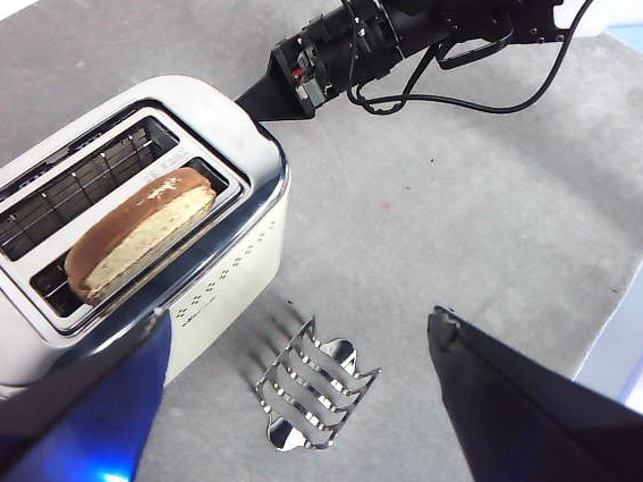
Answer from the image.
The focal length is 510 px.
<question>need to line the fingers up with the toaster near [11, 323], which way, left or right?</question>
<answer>left</answer>
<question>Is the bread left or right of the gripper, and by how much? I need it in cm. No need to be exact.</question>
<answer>8 centimeters to the left</answer>
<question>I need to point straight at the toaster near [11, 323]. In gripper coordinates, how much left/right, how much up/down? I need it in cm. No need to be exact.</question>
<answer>17 centimeters to the left; 10 centimeters down</answer>
